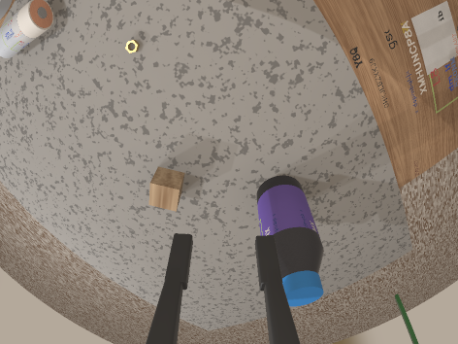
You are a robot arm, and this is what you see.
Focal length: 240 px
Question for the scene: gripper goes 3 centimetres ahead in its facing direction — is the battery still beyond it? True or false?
true
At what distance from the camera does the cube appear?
20.2 centimetres
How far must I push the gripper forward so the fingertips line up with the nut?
9.1 centimetres
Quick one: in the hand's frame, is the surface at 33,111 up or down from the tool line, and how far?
5.5 centimetres up
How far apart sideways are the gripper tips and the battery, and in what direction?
16.6 centimetres to the left
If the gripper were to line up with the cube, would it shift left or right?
left
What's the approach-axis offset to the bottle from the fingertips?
1.5 centimetres
